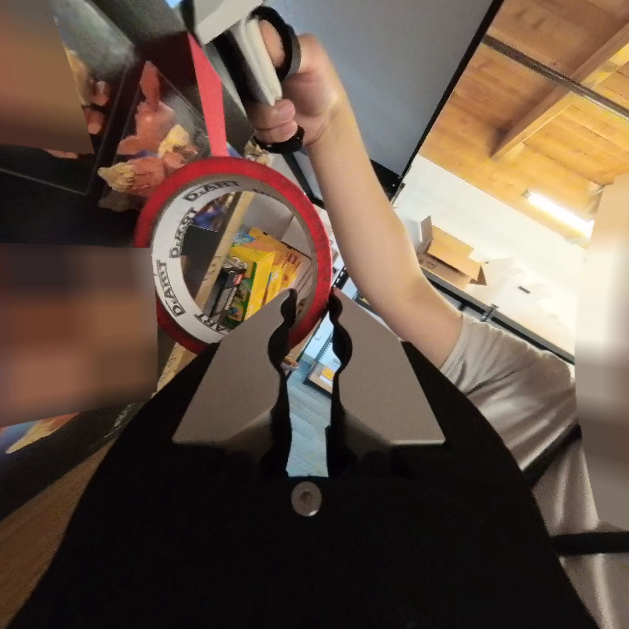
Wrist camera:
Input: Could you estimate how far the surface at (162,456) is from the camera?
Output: It's roughly 6.1 cm from the lens.
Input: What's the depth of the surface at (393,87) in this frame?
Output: It's 54.4 cm away.
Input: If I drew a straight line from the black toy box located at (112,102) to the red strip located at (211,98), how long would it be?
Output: Just about 4.5 cm.
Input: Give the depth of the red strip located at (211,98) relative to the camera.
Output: Roughly 12.5 cm.
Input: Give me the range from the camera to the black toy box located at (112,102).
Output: Roughly 9.7 cm.
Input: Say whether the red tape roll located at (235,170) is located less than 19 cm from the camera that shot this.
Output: yes
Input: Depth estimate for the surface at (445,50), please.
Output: Its depth is about 40.9 cm.
